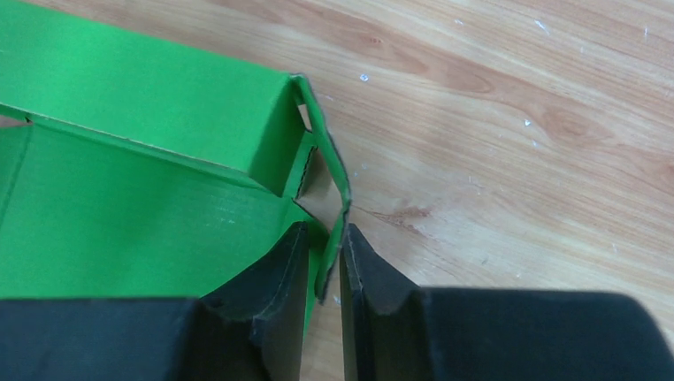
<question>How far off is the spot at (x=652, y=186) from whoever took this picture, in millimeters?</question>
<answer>157</answer>
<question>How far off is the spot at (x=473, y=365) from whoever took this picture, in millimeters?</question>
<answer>31</answer>
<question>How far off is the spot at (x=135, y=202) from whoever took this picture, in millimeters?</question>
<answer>156</answer>
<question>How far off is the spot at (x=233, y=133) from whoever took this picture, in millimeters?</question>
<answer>76</answer>
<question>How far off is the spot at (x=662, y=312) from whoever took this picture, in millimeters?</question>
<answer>157</answer>
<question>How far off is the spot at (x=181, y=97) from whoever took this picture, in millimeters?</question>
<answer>76</answer>
